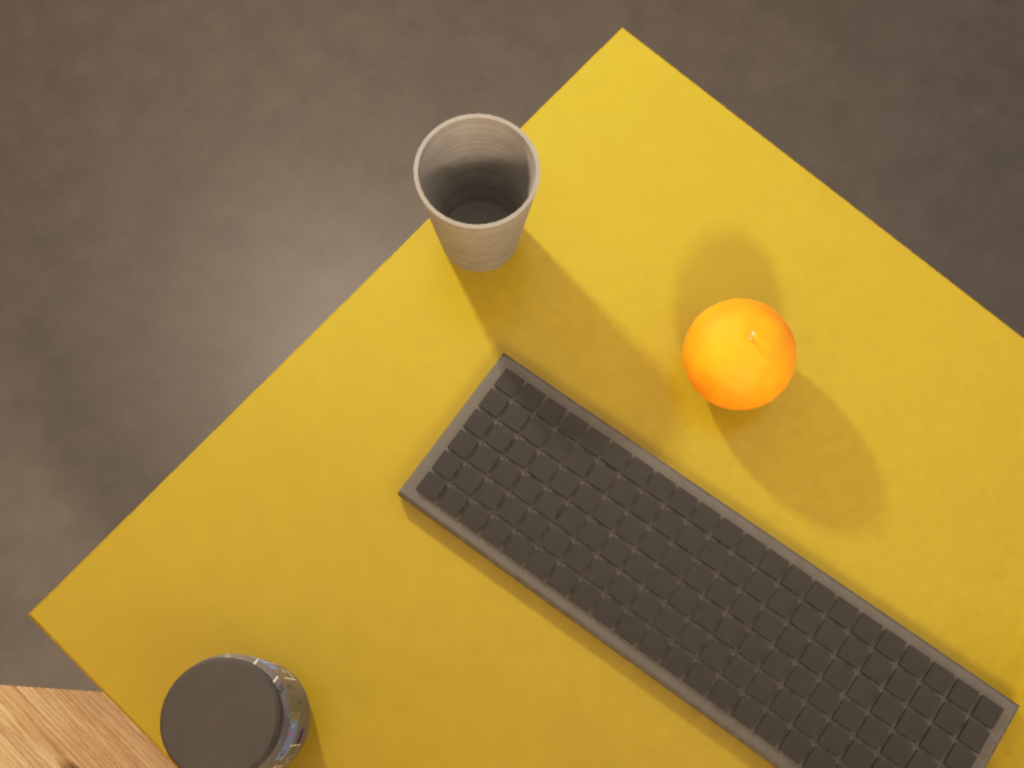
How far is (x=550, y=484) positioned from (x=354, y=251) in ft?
3.246

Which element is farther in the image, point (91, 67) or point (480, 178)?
point (91, 67)

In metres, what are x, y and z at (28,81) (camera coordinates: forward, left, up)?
(1.798, 0.766, 0.479)

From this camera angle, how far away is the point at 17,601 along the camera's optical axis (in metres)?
1.569

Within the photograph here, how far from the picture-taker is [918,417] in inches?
33.25

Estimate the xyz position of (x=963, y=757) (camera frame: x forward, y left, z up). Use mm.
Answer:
(760, -302, -250)

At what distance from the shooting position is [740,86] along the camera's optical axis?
5.941ft

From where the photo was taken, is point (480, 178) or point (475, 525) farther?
point (480, 178)

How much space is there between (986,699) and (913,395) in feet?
0.726

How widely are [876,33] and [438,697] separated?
146.6cm

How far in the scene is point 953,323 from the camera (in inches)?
34.09

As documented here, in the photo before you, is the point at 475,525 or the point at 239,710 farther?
the point at 475,525

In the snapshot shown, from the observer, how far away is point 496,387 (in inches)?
32.75

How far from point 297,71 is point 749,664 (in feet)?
4.393

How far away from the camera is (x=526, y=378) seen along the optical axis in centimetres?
83.5

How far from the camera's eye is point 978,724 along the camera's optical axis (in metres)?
0.769

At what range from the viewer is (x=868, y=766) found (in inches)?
29.95
